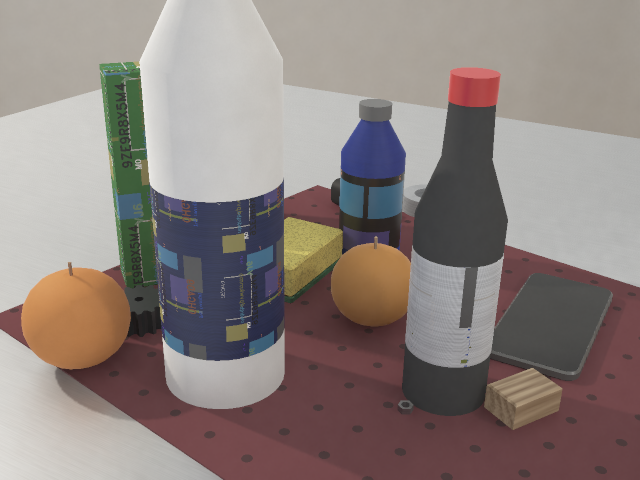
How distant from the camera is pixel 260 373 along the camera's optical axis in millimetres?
534

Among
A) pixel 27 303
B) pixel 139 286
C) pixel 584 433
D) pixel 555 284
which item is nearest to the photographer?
pixel 584 433

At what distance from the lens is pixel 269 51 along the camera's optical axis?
45.9 centimetres

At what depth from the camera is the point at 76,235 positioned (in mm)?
794

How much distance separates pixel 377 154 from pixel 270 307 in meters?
0.225

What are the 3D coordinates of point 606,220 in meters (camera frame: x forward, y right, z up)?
(0.852, 0.318, 0.022)

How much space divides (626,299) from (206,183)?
0.417 metres

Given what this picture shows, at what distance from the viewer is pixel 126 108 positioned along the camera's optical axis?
2.043 ft

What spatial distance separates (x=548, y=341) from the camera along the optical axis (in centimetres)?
60.5

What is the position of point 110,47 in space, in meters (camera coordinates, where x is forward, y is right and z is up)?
(2.888, -0.789, 0.725)

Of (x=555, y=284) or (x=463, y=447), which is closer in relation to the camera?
(x=463, y=447)

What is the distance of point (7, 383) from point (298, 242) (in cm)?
27.2

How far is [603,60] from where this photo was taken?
2951mm

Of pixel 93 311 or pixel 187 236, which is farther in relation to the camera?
pixel 93 311

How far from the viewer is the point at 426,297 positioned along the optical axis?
0.501 metres

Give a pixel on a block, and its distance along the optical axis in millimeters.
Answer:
(522, 398), 515 millimeters

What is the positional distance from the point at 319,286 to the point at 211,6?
320 mm

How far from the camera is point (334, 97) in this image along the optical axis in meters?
1.325
